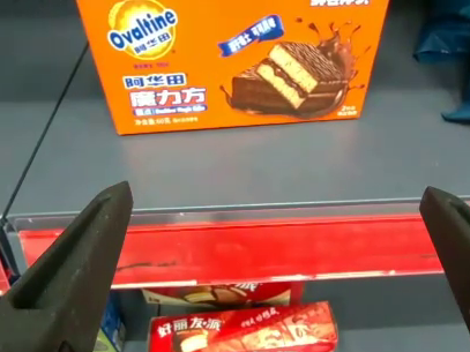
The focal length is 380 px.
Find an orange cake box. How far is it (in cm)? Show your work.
Position in the image: (211, 64)
Edge pixels: (97, 67), (371, 67)
Size in the image = 371 − 97 = 274 px
Physical size ≈ 17.0 cm
Distance from the camera = focal length × physical size ÷ size in the image = 380 × 17.0 ÷ 274 = 23.6 cm
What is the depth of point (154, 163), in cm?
24.1
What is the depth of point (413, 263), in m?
0.228
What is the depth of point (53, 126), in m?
0.271
